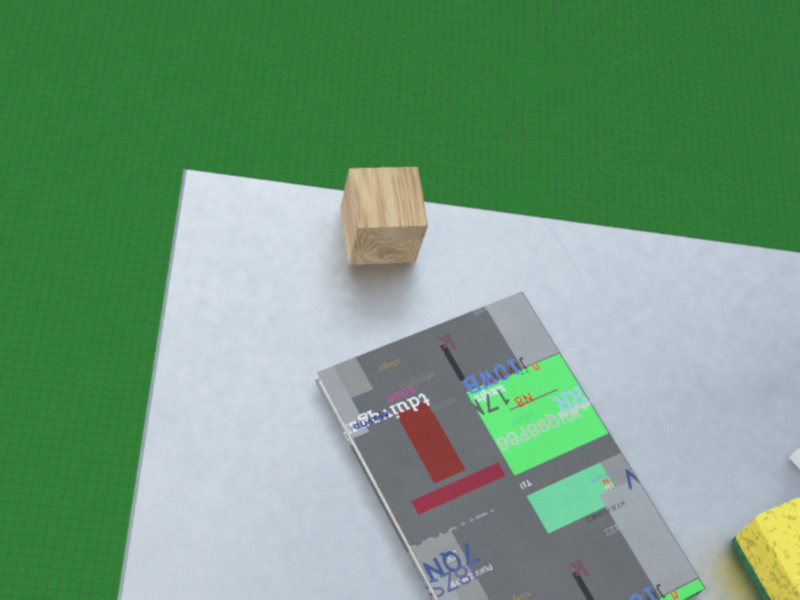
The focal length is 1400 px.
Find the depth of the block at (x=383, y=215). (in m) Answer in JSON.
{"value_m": 0.775}

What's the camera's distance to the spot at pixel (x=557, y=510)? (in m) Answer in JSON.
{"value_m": 0.736}

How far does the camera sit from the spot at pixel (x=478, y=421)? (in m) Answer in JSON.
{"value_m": 0.754}

